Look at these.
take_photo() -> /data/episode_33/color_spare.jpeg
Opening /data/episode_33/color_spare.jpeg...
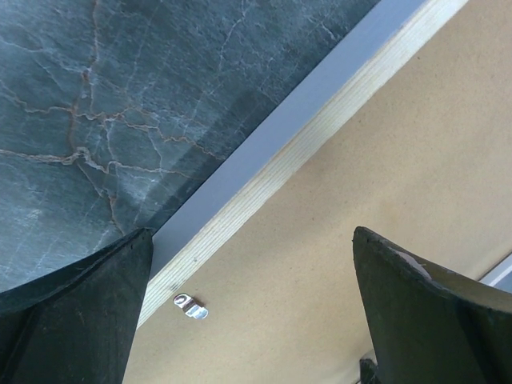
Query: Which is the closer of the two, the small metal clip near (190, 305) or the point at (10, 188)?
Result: point at (10, 188)
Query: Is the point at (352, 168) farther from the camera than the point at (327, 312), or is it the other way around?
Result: point at (327, 312)
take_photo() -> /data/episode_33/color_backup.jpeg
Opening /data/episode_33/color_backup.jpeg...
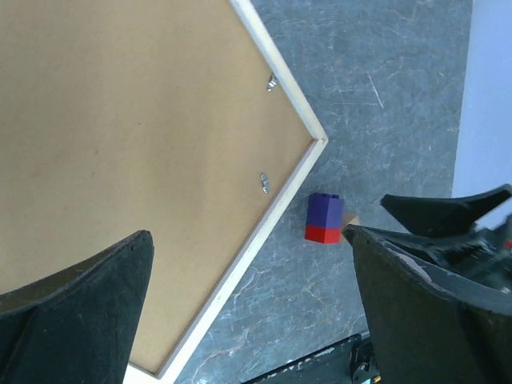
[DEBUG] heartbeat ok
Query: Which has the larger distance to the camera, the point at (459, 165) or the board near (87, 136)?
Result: point at (459, 165)
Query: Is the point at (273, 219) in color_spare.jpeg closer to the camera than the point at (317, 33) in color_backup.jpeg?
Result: yes
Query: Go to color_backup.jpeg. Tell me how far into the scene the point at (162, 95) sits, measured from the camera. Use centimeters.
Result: 29.3
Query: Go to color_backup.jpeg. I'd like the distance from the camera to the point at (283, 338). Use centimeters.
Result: 44.3
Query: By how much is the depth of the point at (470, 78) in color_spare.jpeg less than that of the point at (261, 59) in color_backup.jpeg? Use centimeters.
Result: 18.7
